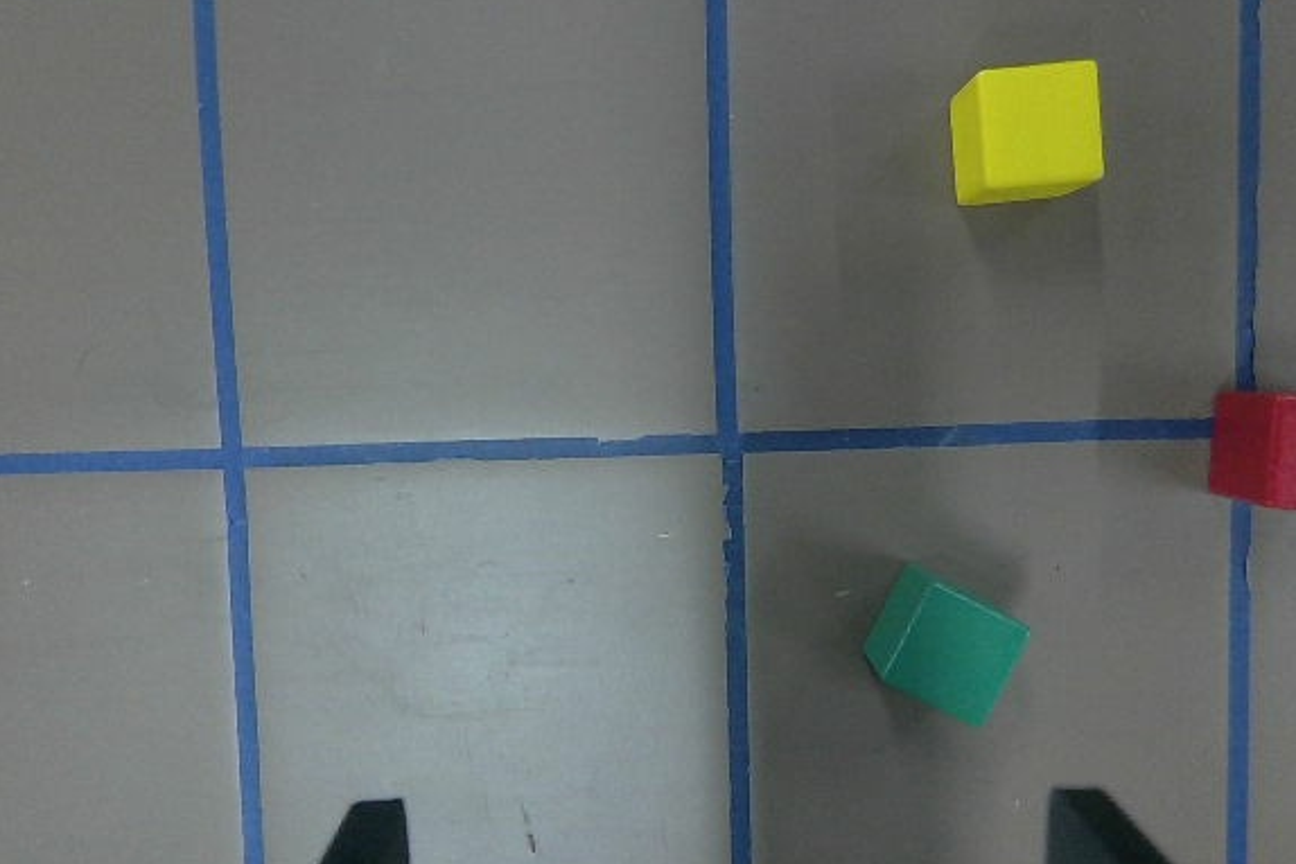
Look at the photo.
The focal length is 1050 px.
the green block real width (m): 0.062
